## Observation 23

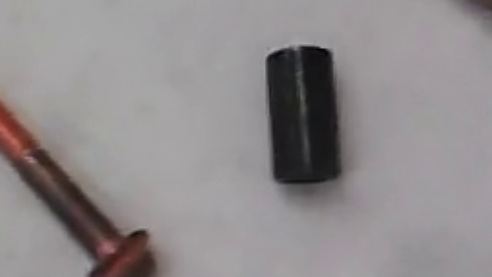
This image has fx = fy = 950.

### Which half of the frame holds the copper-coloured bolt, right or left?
Left.

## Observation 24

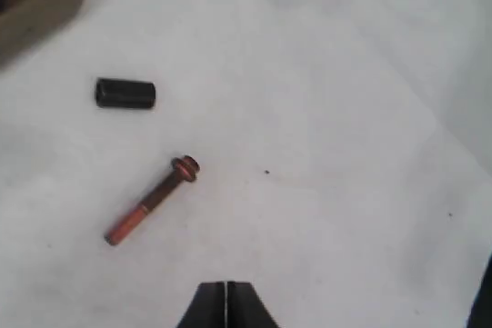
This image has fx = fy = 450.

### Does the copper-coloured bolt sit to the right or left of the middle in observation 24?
Left.

